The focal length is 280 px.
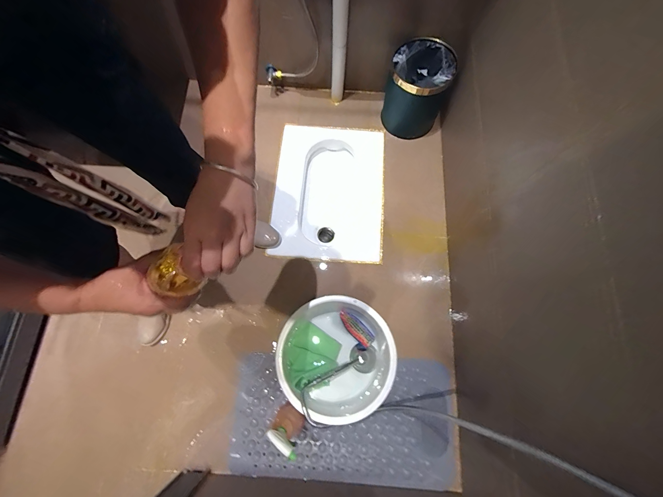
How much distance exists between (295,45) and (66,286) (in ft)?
3.482

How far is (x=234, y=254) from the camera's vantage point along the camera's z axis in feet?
1.019

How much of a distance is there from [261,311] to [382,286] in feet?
1.469

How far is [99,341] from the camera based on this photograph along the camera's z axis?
3.123 ft

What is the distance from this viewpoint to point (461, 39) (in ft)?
3.188

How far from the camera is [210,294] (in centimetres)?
101.3

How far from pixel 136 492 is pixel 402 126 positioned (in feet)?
5.664

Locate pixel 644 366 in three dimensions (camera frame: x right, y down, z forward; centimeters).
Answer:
(60.7, 23.0, 55.2)

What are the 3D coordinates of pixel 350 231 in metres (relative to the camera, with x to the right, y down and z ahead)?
(0.079, -0.069, 1.175)

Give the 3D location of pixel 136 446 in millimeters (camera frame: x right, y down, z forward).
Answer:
(-614, 624, 899)

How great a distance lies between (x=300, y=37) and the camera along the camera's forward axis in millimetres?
1008

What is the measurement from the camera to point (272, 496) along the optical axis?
2.642ft

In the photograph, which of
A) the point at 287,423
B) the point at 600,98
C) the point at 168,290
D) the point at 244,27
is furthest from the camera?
the point at 287,423

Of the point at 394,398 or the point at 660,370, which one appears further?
the point at 394,398

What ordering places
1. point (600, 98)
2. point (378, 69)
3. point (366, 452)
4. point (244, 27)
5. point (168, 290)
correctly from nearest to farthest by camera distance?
point (244, 27)
point (168, 290)
point (600, 98)
point (366, 452)
point (378, 69)

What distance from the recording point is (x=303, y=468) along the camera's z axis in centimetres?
86.9

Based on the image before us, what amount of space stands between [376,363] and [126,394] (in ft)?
2.730

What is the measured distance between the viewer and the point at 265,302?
40.46 inches

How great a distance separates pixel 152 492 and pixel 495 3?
1756mm

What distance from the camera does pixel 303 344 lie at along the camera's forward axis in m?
0.933

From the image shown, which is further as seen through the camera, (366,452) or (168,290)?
(366,452)

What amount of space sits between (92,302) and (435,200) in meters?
1.039

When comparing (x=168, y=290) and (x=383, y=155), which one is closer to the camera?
(x=168, y=290)
